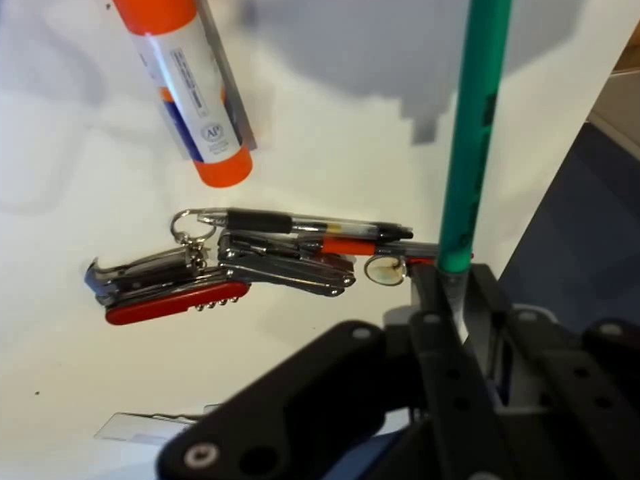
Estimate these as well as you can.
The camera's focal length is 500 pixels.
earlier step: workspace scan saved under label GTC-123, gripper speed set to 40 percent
Depth-wise, the glue stick near (188,91) or point (510,156): which comes first? Answer: glue stick near (188,91)
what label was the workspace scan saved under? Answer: the scan was saved under GTC-123.
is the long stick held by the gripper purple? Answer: no, it's green.
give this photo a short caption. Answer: robot gripper above pocket tools and stationery
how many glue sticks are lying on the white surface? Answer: there's one glue stick.
